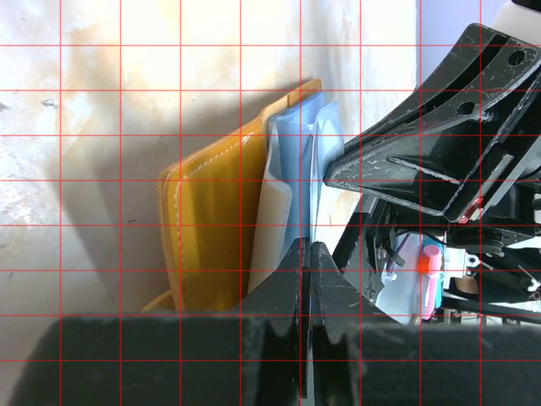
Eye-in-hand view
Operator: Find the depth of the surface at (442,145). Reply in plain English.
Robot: The surface at (442,145) has a depth from the camera of 7.7 inches.
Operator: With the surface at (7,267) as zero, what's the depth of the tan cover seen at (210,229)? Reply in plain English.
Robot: Along the optical axis, the tan cover seen at (210,229) is offset behind the surface at (7,267) by 1.5 inches.
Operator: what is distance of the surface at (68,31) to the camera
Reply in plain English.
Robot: The depth of the surface at (68,31) is 3.7 inches.
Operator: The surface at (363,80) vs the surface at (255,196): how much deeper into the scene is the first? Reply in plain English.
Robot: Behind the surface at (255,196), at a greater camera distance, sits the surface at (363,80), by 6.5 inches.
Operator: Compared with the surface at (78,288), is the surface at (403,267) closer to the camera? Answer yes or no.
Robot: No.
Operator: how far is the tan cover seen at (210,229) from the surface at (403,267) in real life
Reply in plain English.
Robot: The actual distance between the surface at (403,267) and the tan cover seen at (210,229) is close to 22.0 inches.
